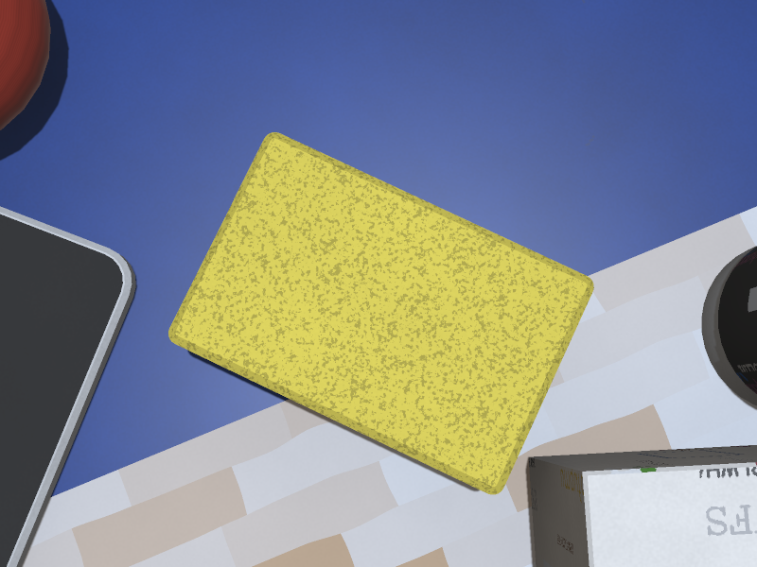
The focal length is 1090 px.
Operator: Estimate depth: the sponge @ 382,312. In m, please. No need to be exact.
Robot: 0.26m.
Operator: What distance separates the sponge @ 382,312 from the spot at 423,297, in m? No need to be exact.
Robot: 0.01m.
Operator: farther from camera: the spot at 461,402 or the spot at 133,357?
Robot: The spot at 133,357.
Operator: Depth reading at the spot at 282,229, in m? No need to be exact.
Robot: 0.26m.
Operator: Find out if the spot at 322,180 is farther than 0.5m from the camera
Robot: No.
